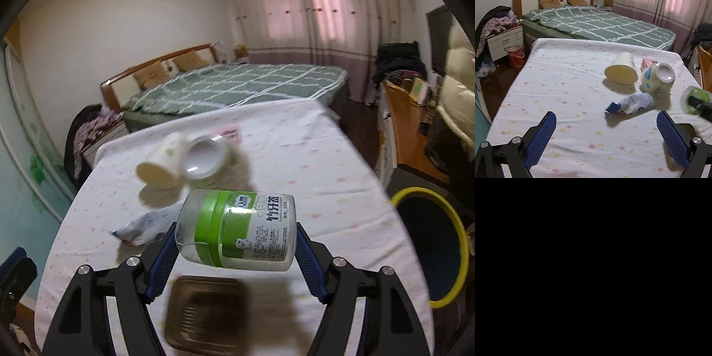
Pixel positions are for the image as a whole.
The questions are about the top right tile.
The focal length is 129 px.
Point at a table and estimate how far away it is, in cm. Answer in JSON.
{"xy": [564, 150], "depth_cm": 18.0}
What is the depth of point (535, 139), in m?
0.072
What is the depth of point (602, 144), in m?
0.199
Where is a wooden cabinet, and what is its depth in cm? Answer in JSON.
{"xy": [708, 68], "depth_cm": 105.5}
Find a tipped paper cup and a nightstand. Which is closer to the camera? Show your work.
Tipped paper cup: pixel (621, 71), depth: about 31.9 cm
Nightstand: pixel (505, 42), depth: about 139.7 cm
Depths: 31.9 < 139.7
Closer: tipped paper cup
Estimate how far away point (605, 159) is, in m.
0.178
